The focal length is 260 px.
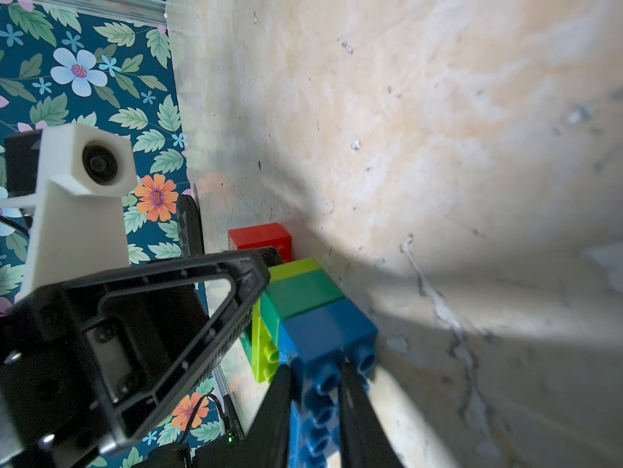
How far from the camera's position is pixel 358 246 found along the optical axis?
0.323 ft

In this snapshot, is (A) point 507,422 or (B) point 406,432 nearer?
(A) point 507,422

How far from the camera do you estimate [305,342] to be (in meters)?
0.089

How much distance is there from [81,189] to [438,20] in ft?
0.508

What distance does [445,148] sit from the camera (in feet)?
0.209

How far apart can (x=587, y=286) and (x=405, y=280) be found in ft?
0.134

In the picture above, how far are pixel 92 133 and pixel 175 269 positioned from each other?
0.237ft

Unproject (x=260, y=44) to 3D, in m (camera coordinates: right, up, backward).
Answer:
(-0.028, 0.098, -0.143)

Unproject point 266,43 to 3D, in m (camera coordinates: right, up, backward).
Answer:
(-0.024, 0.094, -0.137)

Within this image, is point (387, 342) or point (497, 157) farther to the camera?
point (387, 342)

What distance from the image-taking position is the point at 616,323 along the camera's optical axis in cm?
4.5

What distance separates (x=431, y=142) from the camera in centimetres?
6.6

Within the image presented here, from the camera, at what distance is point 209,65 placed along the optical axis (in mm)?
262

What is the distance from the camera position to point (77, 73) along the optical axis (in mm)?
538

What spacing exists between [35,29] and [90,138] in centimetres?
67.5

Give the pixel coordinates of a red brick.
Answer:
[260, 239]

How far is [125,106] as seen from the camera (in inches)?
22.91

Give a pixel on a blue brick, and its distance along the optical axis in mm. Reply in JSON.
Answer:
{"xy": [322, 333], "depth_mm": 93}

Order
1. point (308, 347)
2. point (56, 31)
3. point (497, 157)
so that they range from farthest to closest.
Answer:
point (56, 31)
point (308, 347)
point (497, 157)
